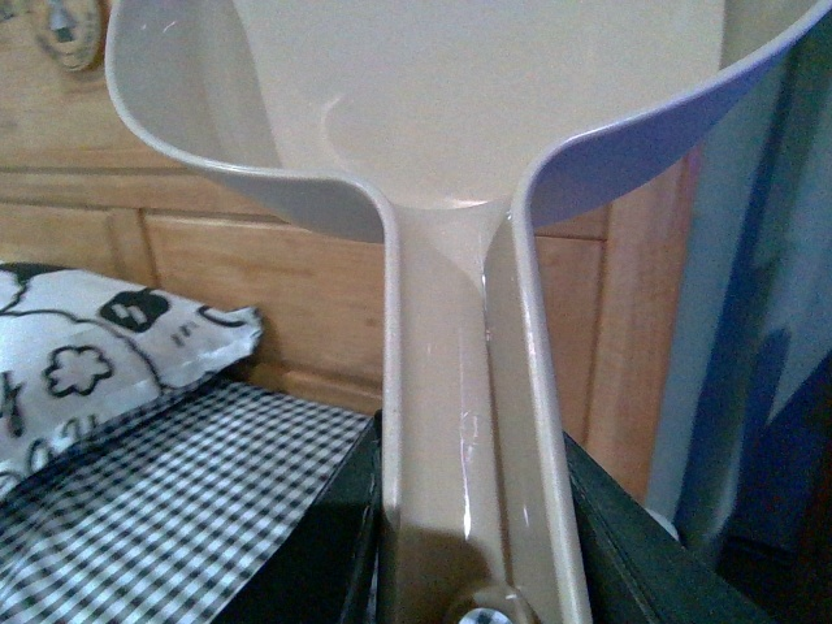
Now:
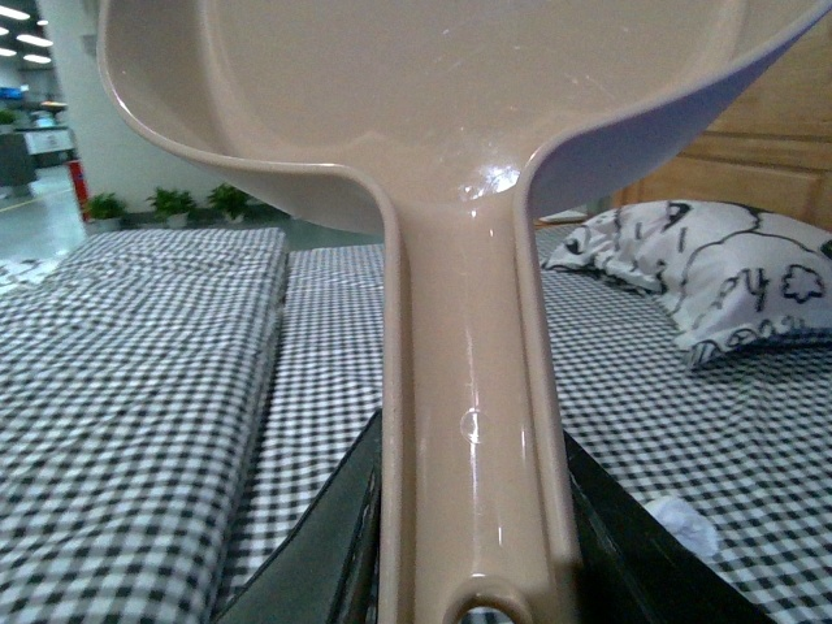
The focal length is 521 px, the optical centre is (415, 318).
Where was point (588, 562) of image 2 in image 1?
on the gripper
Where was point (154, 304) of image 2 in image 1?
hidden
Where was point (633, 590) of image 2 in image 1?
on the gripper
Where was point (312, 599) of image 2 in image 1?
on the gripper
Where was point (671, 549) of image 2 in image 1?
on the gripper
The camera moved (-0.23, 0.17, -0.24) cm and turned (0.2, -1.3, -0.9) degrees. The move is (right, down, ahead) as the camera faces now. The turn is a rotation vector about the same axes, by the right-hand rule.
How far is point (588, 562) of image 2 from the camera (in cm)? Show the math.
In image 1: it moves with the camera, so can't triangulate
Depth by eye ≈ 7.4 cm
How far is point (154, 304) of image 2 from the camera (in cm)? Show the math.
In image 1: hidden, so can't triangulate
Depth by eye ≈ 86.4 cm
